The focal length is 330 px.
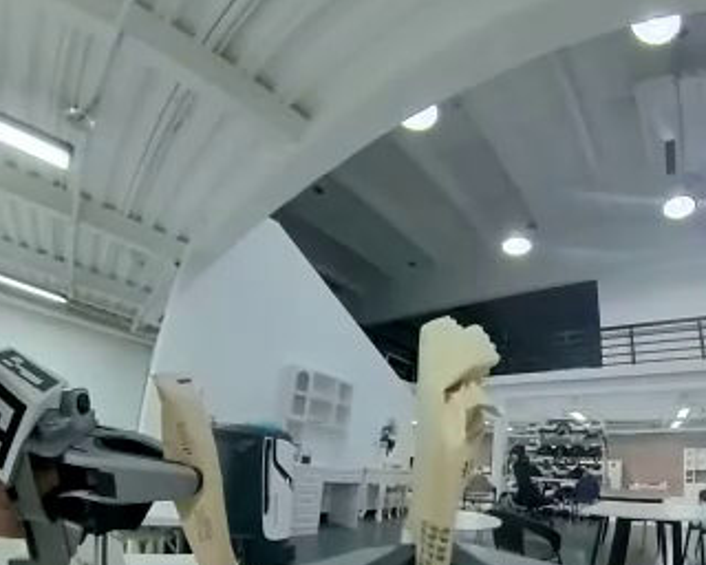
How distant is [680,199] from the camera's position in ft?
12.217

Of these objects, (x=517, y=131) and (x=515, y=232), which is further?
(x=515, y=232)

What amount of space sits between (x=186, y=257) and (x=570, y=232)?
7077 millimetres

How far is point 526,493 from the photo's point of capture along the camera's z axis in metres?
4.145

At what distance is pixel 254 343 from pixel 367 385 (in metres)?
1.938

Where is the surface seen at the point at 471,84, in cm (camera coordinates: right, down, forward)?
(43.0, -82.5, 127.6)

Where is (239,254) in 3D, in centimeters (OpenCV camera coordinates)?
(-130.3, -34.2, 397.1)

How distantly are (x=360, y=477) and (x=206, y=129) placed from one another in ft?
12.853

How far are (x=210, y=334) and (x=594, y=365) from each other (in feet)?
21.628

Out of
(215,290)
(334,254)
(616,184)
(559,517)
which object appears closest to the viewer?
(215,290)

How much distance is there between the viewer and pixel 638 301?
508.0 centimetres

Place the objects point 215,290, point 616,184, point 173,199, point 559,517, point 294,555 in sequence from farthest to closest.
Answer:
point 616,184, point 559,517, point 215,290, point 173,199, point 294,555

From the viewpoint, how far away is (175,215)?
9.485 feet

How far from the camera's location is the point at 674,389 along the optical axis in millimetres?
3788

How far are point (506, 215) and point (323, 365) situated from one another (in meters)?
5.220

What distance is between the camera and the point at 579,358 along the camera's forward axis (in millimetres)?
5670

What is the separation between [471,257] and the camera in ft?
26.931

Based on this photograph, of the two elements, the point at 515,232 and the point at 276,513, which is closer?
the point at 276,513

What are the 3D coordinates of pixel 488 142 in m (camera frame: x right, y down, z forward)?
(2.254, -2.585, 5.636)

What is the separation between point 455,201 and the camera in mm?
7024

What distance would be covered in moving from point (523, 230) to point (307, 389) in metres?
5.835

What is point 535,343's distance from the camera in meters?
6.724

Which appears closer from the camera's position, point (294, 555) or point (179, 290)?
point (294, 555)
